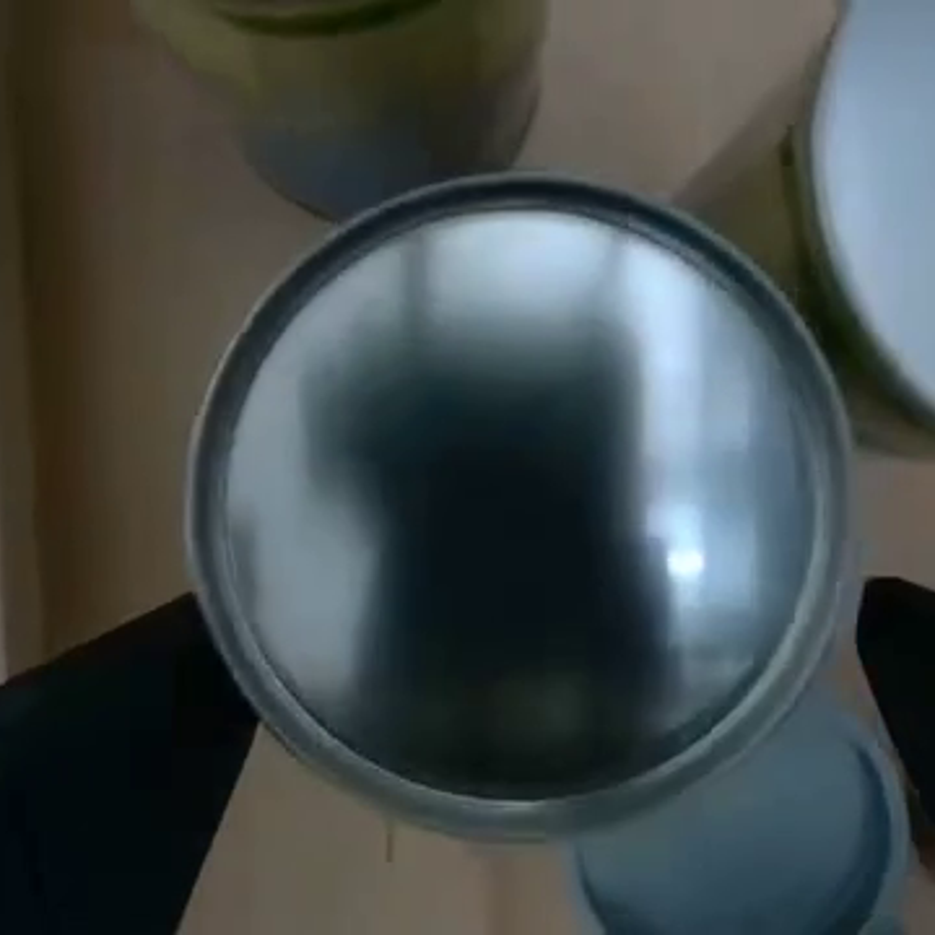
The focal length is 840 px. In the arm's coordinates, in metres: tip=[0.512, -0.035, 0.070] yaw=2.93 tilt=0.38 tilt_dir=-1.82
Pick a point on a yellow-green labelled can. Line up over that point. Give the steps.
Yellow-green labelled can: at (375, 76)
Where the gripper would land: (586, 622)
Error right in the picture: about -0.026 m
Error up in the picture: about 0.069 m
Picture right, in the arm's axes = (cos(yaw), sin(yaw)) = (cos(2.93), sin(2.93)) = (-0.978, 0.210)
Picture up, in the arm's axes = (-sin(yaw), cos(yaw)) = (-0.210, -0.978)
Move = error right * picture right + error up * picture up = -0.026 * (-0.978, 0.210) + 0.069 * (-0.210, -0.978) = (0.011, -0.073) m
New position = tip + move = (0.512, -0.035) + (0.011, -0.073) = (0.523, -0.108) m
Length of the move = sqrt(0.011^2 + (-0.073)^2) = 0.074 m
Lined up before moving (within 0.02 m)? 0.074 >= 0.02, so no
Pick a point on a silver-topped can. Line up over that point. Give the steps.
Silver-topped can: at (518, 494)
Where the gripper would land: (586, 622)
Error right in the picture: about -0.010 m
Error up in the picture: about 0.016 m
Picture right, in the arm's axes = (cos(yaw), sin(yaw)) = (cos(2.93), sin(2.93)) = (-0.978, 0.210)
Picture up, in the arm's axes = (-sin(yaw), cos(yaw)) = (-0.210, -0.978)
Move = error right * picture right + error up * picture up = -0.010 * (-0.978, 0.210) + 0.016 * (-0.210, -0.978) = (0.006, -0.018) m
New position = tip + move = (0.512, -0.035) + (0.006, -0.018) = (0.518, -0.053) m
Length of the move = sqrt(0.006^2 + (-0.018)^2) = 0.019 m
Lined up before moving (within 0.02 m)? 0.019 < 0.02, so yes
